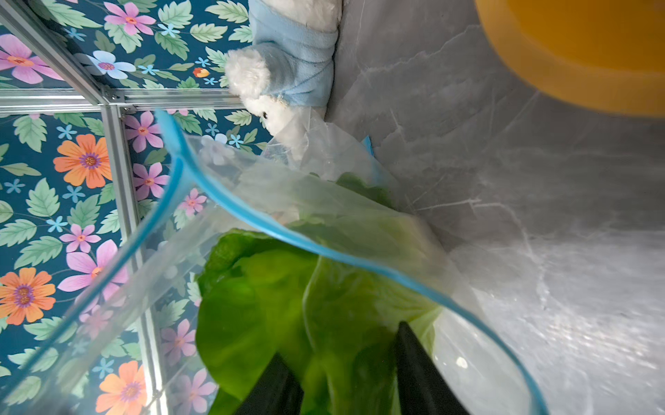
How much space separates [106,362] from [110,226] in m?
0.285

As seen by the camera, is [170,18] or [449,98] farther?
[170,18]

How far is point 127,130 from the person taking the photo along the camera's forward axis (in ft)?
1.921

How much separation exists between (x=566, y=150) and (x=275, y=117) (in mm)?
303

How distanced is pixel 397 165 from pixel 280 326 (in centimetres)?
18.8

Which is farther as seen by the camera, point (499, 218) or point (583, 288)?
point (499, 218)

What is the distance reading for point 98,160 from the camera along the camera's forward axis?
55.5cm

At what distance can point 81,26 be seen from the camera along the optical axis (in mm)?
399

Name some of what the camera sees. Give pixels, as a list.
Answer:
- cabbage [288,305]

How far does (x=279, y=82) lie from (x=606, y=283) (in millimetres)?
296

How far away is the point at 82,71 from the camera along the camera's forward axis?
1.528 feet

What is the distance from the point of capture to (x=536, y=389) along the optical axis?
5.81 inches

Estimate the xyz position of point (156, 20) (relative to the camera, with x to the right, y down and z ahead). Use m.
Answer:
(-0.338, -0.306, 0.418)

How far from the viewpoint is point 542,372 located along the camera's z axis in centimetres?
14.6

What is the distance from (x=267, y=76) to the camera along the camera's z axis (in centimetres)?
24.0

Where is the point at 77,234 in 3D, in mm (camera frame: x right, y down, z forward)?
(-606, 68, 528)

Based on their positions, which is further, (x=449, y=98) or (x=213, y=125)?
(x=213, y=125)

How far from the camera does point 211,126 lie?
66.3 cm
